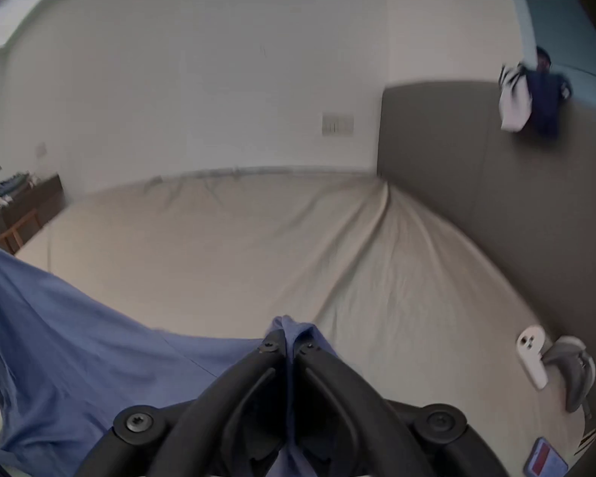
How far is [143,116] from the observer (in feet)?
2.96

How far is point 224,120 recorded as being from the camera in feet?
3.30

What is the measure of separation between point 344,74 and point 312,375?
132.1cm

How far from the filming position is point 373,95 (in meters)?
1.01

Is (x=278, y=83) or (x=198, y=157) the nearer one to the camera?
(x=278, y=83)

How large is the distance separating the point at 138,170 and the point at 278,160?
0.88 metres

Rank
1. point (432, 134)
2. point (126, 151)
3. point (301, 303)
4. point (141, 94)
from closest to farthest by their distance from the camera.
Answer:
point (301, 303) → point (432, 134) → point (141, 94) → point (126, 151)

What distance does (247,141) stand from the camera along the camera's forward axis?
1077mm

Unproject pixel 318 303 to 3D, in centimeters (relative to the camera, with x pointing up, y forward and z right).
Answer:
(-14.4, 46.4, 4.6)

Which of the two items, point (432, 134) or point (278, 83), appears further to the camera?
point (278, 83)

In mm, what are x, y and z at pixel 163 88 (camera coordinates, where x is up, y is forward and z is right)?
(852, 850, -745)

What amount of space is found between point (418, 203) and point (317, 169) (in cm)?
59.8

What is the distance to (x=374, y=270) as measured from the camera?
554 mm

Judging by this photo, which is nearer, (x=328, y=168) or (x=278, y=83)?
(x=278, y=83)

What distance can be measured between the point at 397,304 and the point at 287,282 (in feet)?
0.91

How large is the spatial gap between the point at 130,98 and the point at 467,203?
5.622 feet

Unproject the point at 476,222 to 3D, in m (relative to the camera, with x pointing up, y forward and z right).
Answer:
(0.051, 0.511, 0.550)

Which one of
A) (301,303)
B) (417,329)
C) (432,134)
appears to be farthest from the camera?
(432,134)

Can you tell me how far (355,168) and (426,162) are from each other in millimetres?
519

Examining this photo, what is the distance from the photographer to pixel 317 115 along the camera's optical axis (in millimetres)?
1049

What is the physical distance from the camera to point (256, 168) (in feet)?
3.78

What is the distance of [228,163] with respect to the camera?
111.7 centimetres

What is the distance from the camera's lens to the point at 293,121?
1054 millimetres
